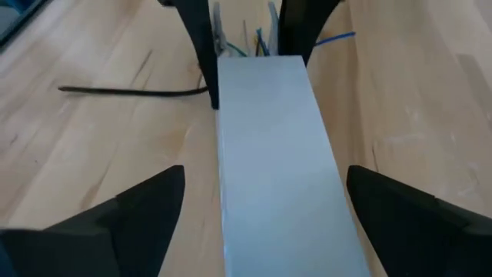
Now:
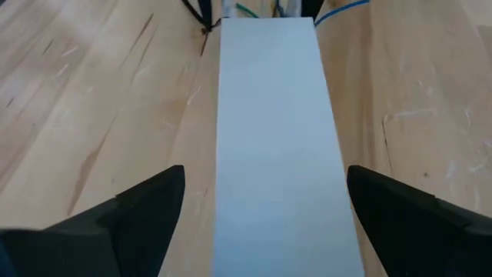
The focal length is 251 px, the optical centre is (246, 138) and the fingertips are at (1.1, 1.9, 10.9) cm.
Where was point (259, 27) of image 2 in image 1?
[253, 65]
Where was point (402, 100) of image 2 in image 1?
[390, 126]
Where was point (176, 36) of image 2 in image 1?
[174, 70]
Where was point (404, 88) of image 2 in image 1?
[391, 115]
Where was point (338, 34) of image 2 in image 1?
[327, 64]
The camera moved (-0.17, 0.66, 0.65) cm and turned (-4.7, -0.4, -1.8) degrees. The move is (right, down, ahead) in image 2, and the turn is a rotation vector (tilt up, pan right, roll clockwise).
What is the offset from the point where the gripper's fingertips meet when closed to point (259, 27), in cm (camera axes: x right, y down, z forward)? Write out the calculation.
In image 1: (253, 65)
Lens distortion: small, but the parallax is too slight for a reliable depth
Depth ≈ 13.1 cm
Right of the camera = (x − centre x) × depth ÷ focal length = (259 − 246) × 13.1 ÷ 251 = 0.7 cm
Down from the camera = (y − centre y) × depth ÷ focal length = (27 − 138) × 13.1 ÷ 251 = -5.8 cm
From the fingertips = (right, down, depth) − fingertips = (0.7, -5.8, 13.1) − (1.1, 1.9, 10.9) = (-0.4, -7.7, 2.2) cm
Is that point where the fingertips would close? no
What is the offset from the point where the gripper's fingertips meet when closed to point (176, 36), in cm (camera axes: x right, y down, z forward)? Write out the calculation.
In image 1: (174, 70)
Lens distortion: small
With the camera's turn undone = (174, 70) rotated by (4.7, 0.4, 1.8) degrees = (177, 45)
Disparity in y = 45 − 36 = 9 px, too small to triangulate
Depth ≈ 19.9 cm
Right of the camera = (x − centre x) × depth ÷ focal length = (176 − 246) × 19.9 ÷ 251 = -5.5 cm
Down from the camera = (y − centre y) × depth ÷ focal length = (36 − 138) × 19.9 ÷ 251 = -8.1 cm
From the fingertips = (right, down, depth) − fingertips = (-5.5, -8.1, 19.9) − (1.1, 1.9, 10.9) = (-6.6, -10.0, 9.0) cm
Is that point where the fingertips would close? no
